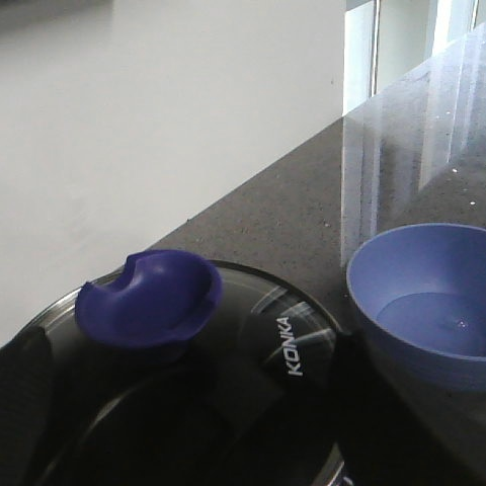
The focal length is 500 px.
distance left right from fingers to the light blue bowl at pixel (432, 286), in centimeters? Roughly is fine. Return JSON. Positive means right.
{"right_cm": 21}
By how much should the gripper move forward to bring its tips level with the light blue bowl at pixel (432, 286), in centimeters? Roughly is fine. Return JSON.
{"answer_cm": 28}
